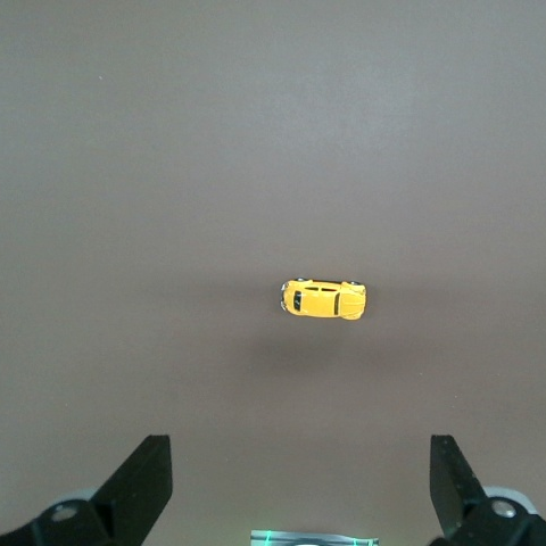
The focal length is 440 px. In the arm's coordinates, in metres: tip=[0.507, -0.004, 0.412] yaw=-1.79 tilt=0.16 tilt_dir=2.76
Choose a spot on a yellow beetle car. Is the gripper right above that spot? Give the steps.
Yellow beetle car: pixel (323, 299)
Where the gripper would land: (329, 247)
Error right in the picture ~ -0.008 m
Error up in the picture ~ -0.060 m
Picture right, in the arm's axes = (cos(yaw), sin(yaw)) = (cos(-1.79), sin(-1.79)) = (-0.217, -0.976)
Picture up, in the arm's axes = (-sin(yaw), cos(yaw)) = (0.976, -0.217)
Move = error right * picture right + error up * picture up = -0.008 * (-0.217, -0.976) + (-0.060) * (0.976, -0.217) = (-0.057, 0.021) m
Goal = tip + move = (0.507, -0.004) + (-0.057, 0.021) = (0.450, 0.017) m
Length of the move = sqrt((-0.057)**2 + 0.021**2) = 0.061 m
Lined up (within 0.02 m)? 0.061 >= 0.02, so no
